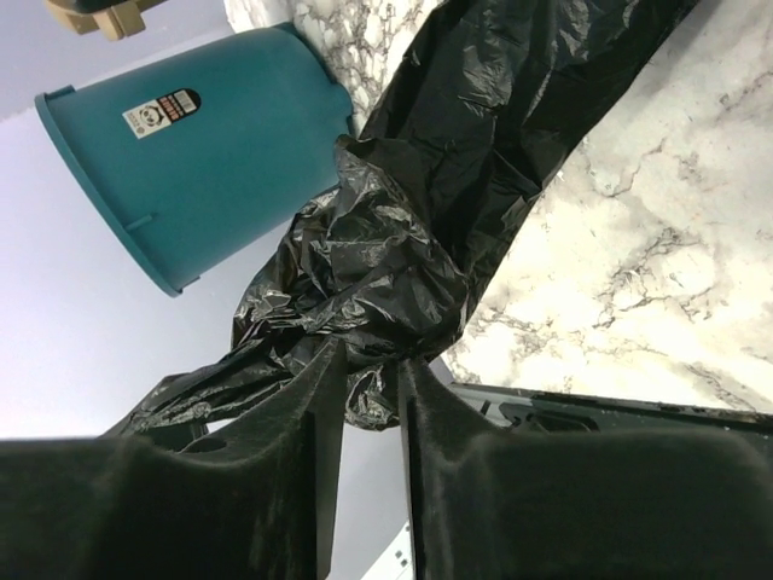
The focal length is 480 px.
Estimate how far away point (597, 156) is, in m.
0.265
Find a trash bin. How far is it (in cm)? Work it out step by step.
Position in the image: (199, 148)
Opposite edges: (94, 204), (312, 53)
Size in pixels = sqrt((312 - 94)^2 + (204 - 53)^2) = 265 px
Physical size: about 27.0 cm
Distance = focal length * physical size / size in pixels = 480 * 27.0 / 265 = 48.9 cm
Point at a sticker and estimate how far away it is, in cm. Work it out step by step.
Position in the image: (153, 115)
Opposite edges: (130, 126), (198, 96)
Size in pixels = sqrt((198 - 130)^2 + (126 - 96)^2) = 74 px
Physical size: about 6.8 cm
Distance = focal length * physical size / size in pixels = 480 * 6.8 / 74 = 44.1 cm
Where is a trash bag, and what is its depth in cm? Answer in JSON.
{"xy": [384, 262], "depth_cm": 17.4}
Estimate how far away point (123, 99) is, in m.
0.440
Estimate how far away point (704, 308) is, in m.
0.257
